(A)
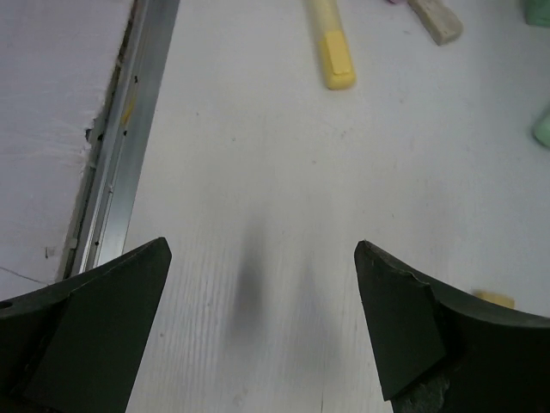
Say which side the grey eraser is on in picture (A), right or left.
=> Right
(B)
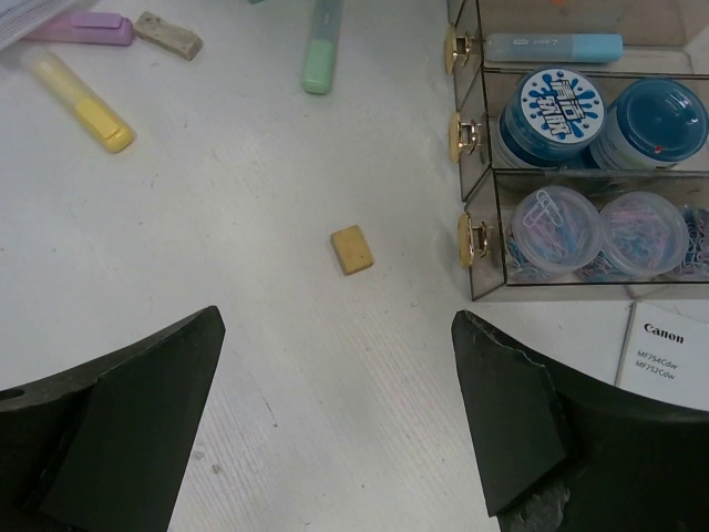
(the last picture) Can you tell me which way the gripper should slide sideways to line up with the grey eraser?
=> Left
